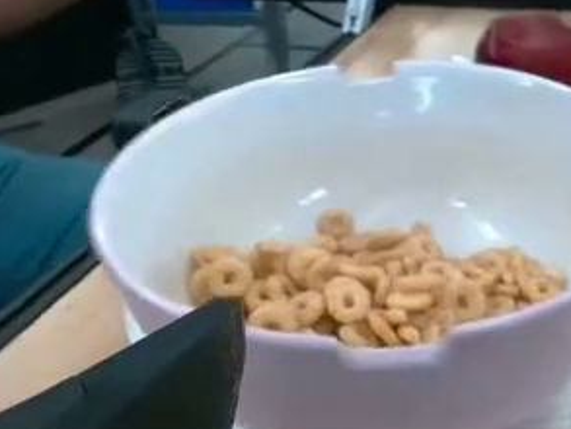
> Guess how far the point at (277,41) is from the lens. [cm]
259.5cm
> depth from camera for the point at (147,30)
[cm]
253.1cm
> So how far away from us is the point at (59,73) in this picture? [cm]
302.1cm
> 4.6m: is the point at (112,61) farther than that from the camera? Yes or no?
No
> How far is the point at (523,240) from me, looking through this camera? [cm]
26.2cm
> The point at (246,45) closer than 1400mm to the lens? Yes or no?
No
